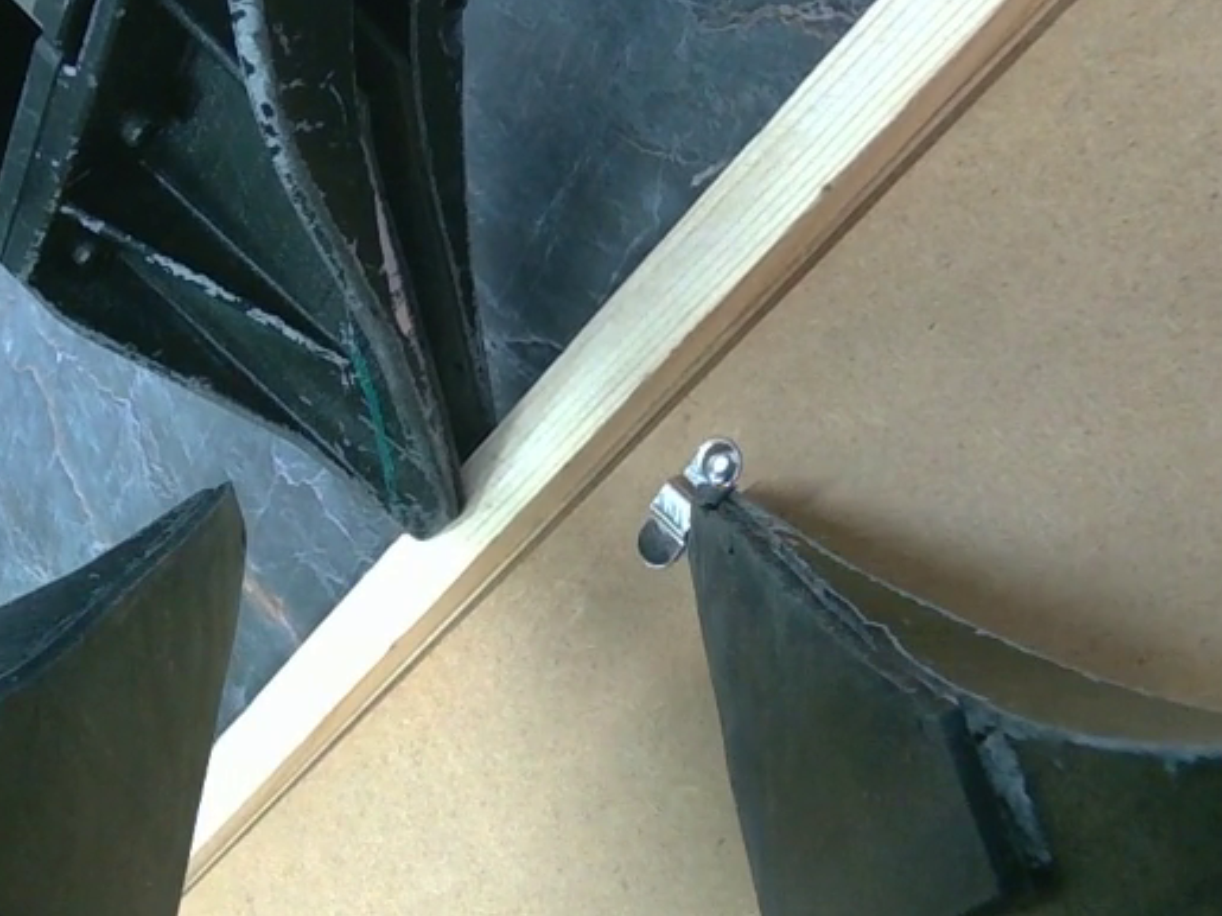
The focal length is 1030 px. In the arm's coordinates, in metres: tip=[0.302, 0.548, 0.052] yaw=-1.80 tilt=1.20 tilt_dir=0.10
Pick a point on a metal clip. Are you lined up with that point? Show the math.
Metal clip: at (720, 449)
Where the gripper would land if it went straight down: (575, 518)
Offset right in the image ≈ 0.028 m
Offset up in the image ≈ 0.010 m
Image right, in the arm's axes = (cos(yaw), sin(yaw)) = (cos(-1.80), sin(-1.80)) = (-0.227, -0.974)
Image up, in the arm's axes = (-sin(yaw), cos(yaw)) = (0.974, -0.227)
Move = offset right · image right + offset up · image up = 0.028 · (-0.227, -0.974) + 0.010 · (0.974, -0.227) = (0.003, -0.030) m
New position = tip + move = (0.302, 0.548) + (0.003, -0.030) = (0.305, 0.518) m
Distance to move = √(0.003² + (-0.030)²) = 0.030 m
Lined up (within 0.02 m)? 0.030 ≥ 0.02, so no
